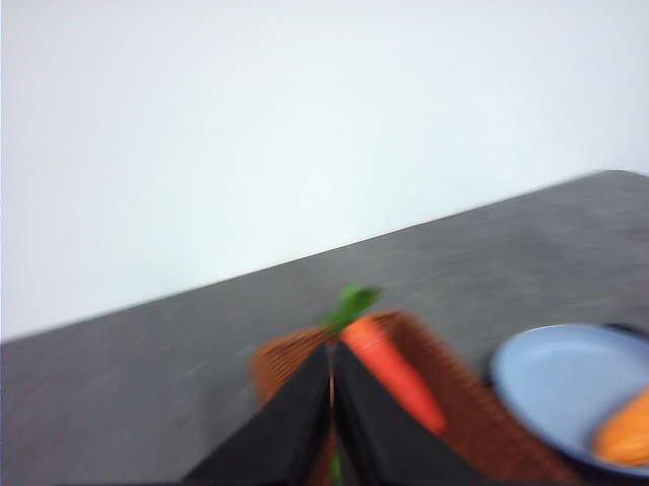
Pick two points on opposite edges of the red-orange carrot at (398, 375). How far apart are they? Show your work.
Real size ≈ 13.8 cm
Endpoints: (352, 323), (444, 427)
Apparent size = √((444 - 352)² + (427 - 323)²) = 139 px
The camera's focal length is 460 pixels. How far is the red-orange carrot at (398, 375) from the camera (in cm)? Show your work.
Distance = focal length · real size / apparent size = 460 · 13.8 / 139 = 45.7 cm
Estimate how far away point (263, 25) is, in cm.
64.9
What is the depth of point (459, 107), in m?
0.845
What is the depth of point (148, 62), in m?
0.609
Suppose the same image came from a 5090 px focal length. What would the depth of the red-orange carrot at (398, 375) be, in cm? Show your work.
Distance = focal length · real size / apparent size = 5090 · 13.8 / 139 = 505.3 cm
